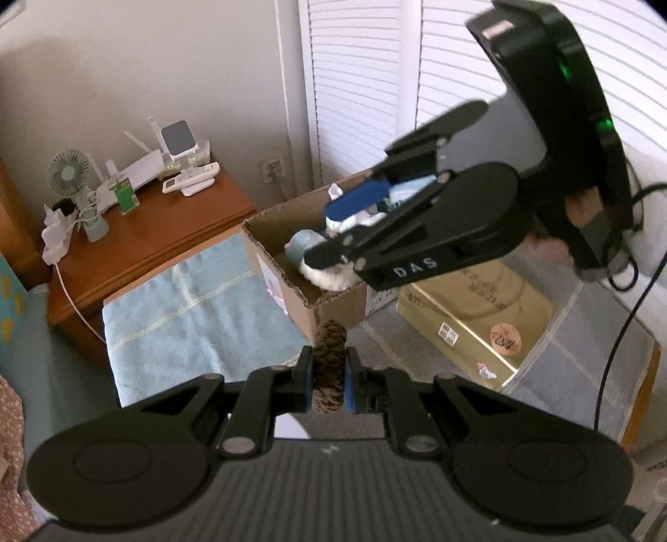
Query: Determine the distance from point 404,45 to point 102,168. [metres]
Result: around 0.774 metres
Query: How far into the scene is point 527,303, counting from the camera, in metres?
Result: around 0.240 metres
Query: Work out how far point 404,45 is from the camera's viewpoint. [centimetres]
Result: around 41.6 centimetres
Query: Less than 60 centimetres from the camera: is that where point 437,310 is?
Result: yes
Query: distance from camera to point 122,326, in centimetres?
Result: around 31.6 centimetres
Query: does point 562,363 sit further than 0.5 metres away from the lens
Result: no
